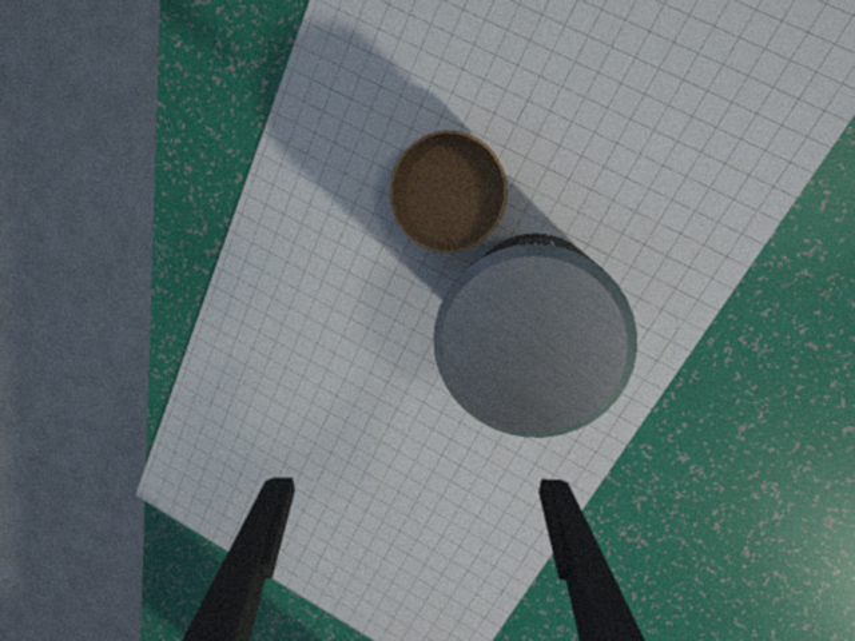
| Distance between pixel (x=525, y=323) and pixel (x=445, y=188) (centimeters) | 13 |
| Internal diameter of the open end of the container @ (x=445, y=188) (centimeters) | 6 |
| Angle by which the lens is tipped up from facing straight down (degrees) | 17 |
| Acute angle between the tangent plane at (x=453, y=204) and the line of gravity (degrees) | 90 |
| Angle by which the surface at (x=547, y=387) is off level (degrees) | 0 |
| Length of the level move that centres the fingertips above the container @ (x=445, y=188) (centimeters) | 9 |
